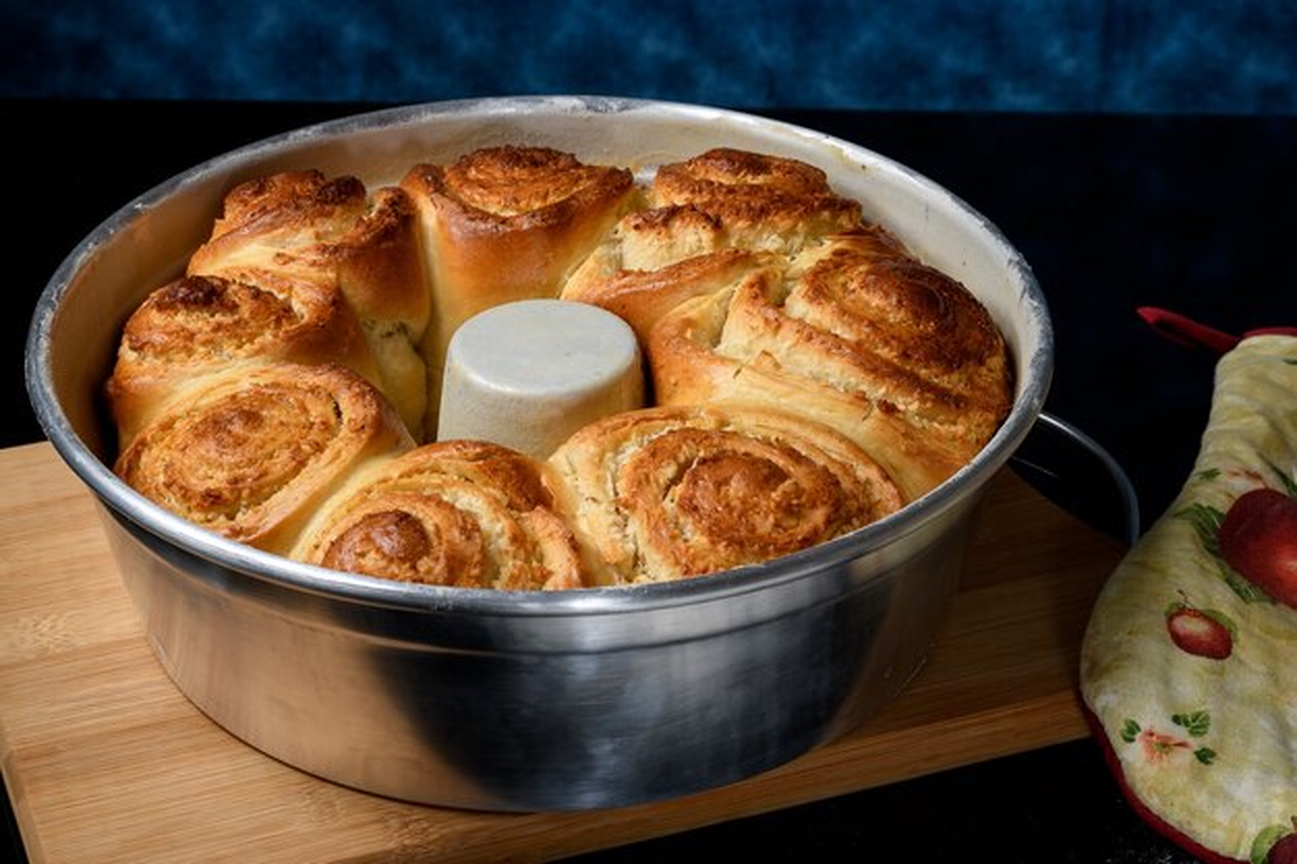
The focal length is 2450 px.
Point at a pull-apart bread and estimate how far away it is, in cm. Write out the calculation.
Location: (628, 494)
Opposite edges: (106, 388), (1007, 363)
Span in the image = sqrt((1007 - 106)^2 + (388 - 363)^2) = 901 px
Actual span ≈ 24.3 cm
Depth = focal length * actual span / span in the image = 2450 * 24.3 / 901 = 66.1 cm
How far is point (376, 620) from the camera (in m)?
0.566
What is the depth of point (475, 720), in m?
0.587
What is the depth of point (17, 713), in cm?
63.5
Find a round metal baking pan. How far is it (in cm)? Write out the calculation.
Location: (483, 645)
Opposite edges: (61, 454), (964, 545)
Span in the image = sqrt((964 - 61)^2 + (545 - 454)^2) = 908 px
Actual span ≈ 22.3 cm
Depth = focal length * actual span / span in the image = 2450 * 22.3 / 908 = 60.2 cm
